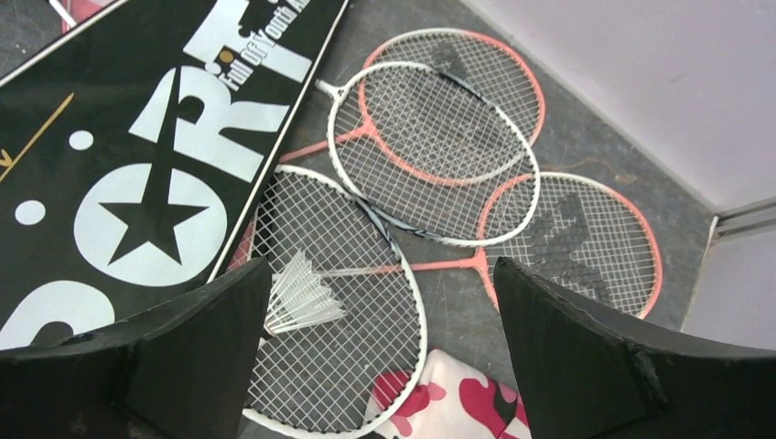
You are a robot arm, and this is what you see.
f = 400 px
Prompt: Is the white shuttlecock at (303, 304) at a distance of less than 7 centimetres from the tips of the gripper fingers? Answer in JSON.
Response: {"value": false}

